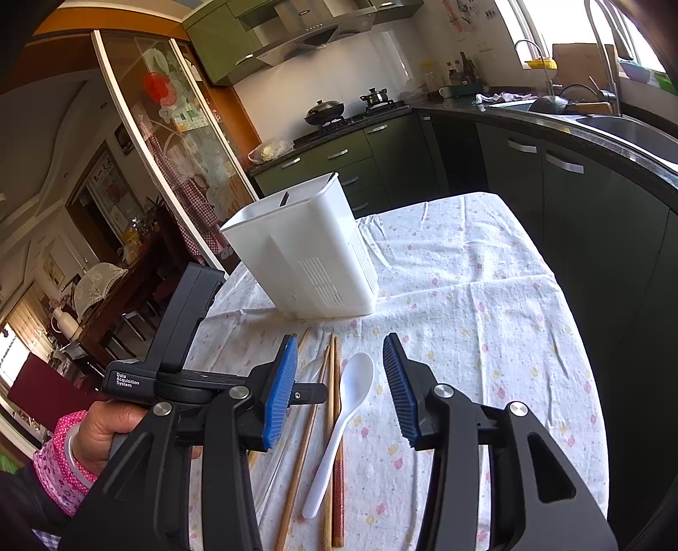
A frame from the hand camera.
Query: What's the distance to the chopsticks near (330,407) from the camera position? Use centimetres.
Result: Around 22.7 centimetres
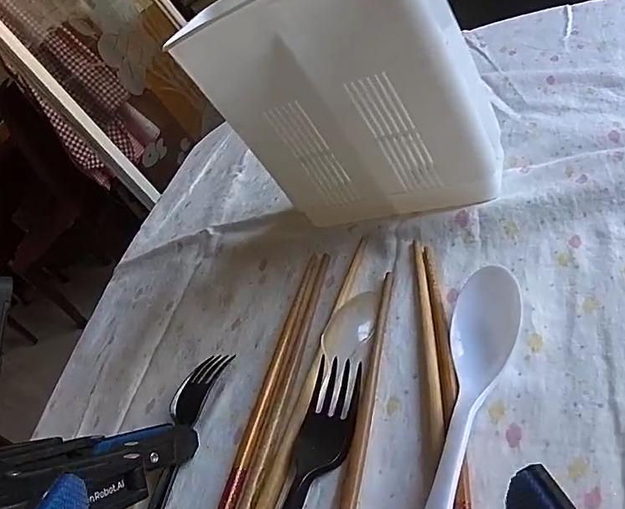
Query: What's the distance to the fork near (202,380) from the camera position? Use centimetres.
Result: Around 29.9 centimetres
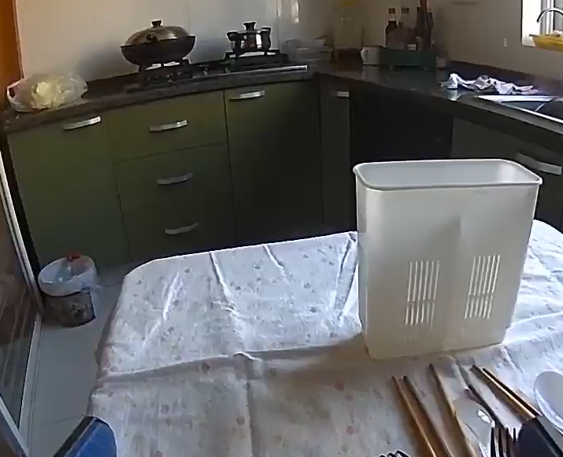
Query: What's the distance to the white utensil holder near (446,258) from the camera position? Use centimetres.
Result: Around 35.9 centimetres
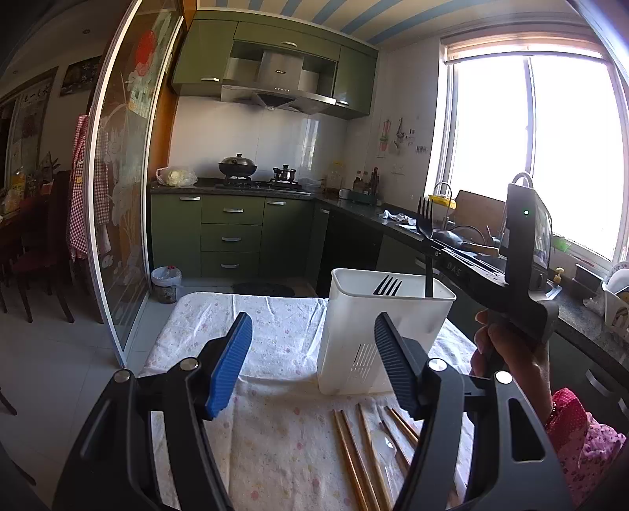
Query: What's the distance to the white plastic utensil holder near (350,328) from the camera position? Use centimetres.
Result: Around 23.6 centimetres
